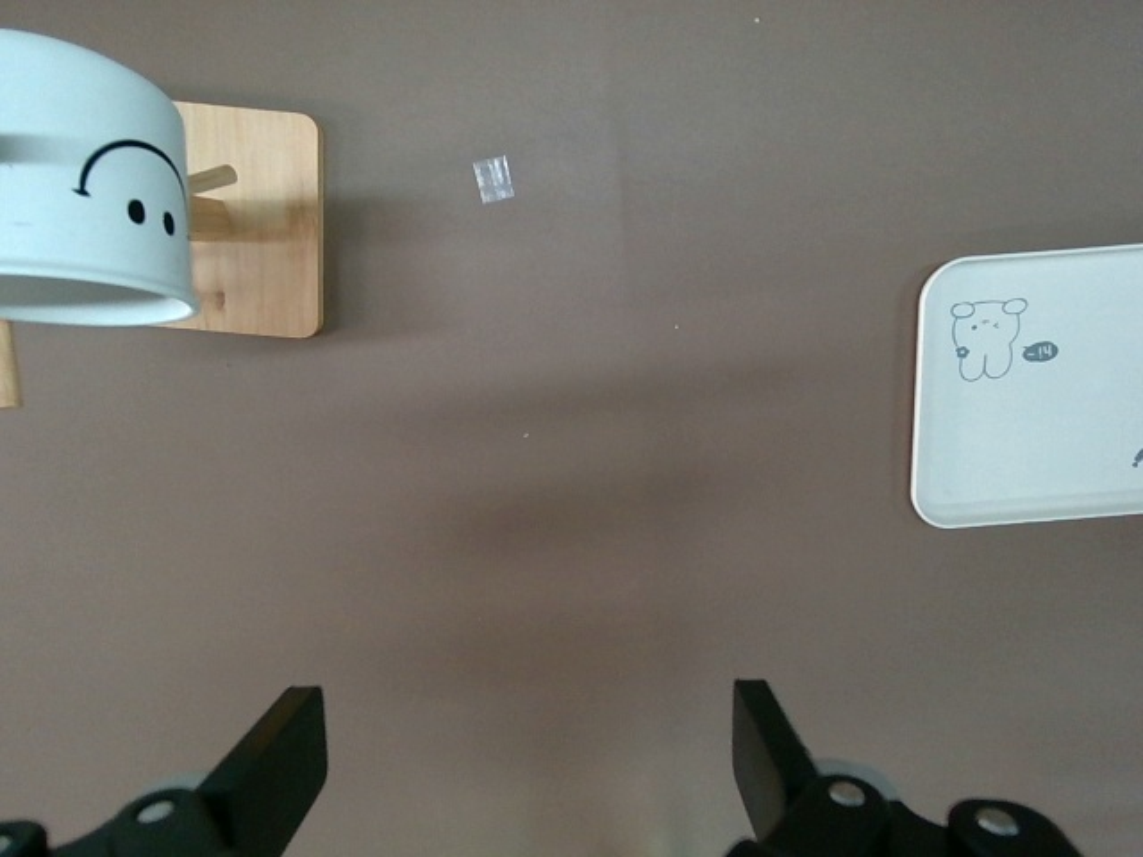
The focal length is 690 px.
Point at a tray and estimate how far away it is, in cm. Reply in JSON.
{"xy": [1029, 338], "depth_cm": 54.0}
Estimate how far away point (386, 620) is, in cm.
59.2
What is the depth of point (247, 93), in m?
0.490
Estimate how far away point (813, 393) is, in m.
0.550
